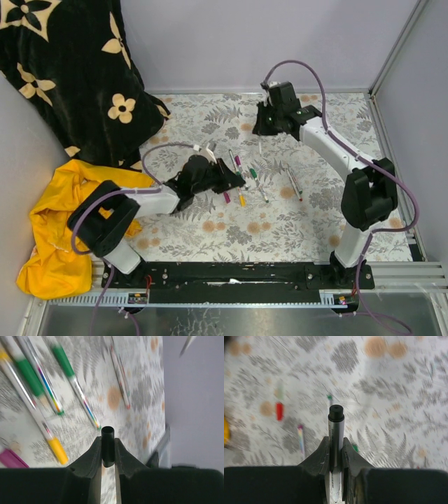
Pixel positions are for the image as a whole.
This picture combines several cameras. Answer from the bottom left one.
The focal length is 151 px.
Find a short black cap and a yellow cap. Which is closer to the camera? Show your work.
Short black cap: pixel (108, 435), depth ≈ 12.4 cm
Yellow cap: pixel (58, 450), depth ≈ 18.9 cm
Depths: 12.4 < 18.9
Closer to the camera: short black cap
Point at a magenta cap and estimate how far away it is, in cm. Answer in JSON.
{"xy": [9, 457], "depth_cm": 14.4}
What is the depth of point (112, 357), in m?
0.285
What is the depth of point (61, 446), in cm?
19.3
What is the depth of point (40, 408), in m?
0.175
